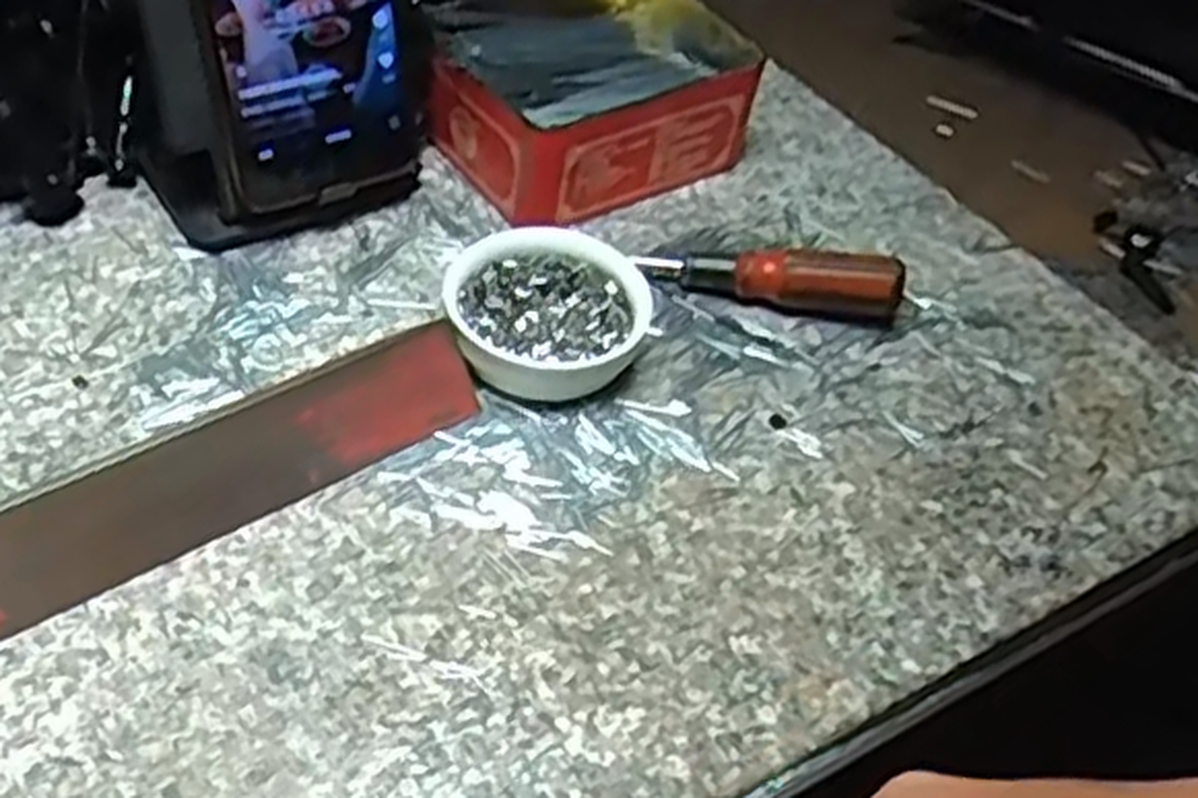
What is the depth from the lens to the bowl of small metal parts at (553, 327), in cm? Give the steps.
Opposite edges: (443, 311), (655, 311)
Actual size across the view ~ 7.7 cm
Size in the image = 655 - 443 = 212 px
Focal length ~ 1190 px
Depth = focal length * actual size / size in the image = 1190 * 7.7 / 212 = 43.2 cm
